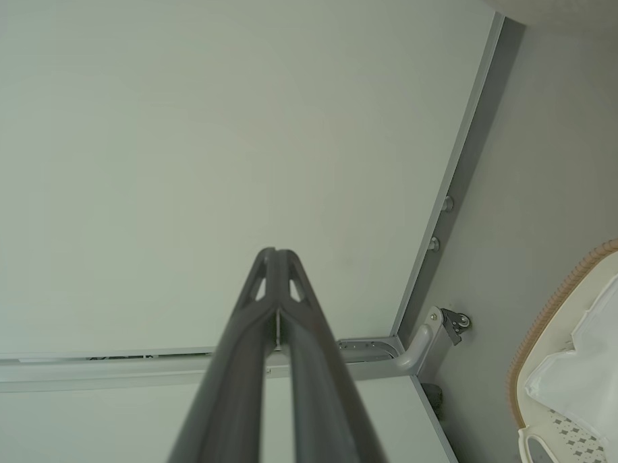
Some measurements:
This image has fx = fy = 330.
**What's the range from the camera to pixel x=28, y=21? [cm] Digits only.**
43.6

**What's the range from the camera to pixel x=427, y=207? [cm] Digits only.**
76.5

**What's the range from the camera to pixel x=556, y=182? [cm] Digits only.**
56.8

**What's the range from the camera to pixel x=471, y=184? [cm] Digits only.**
76.6

**What's the range from the camera to pixel x=593, y=302? [cm] Digits only.**
39.8

**What's the range from the camera to pixel x=596, y=175? [cm] Digits only.**
50.7

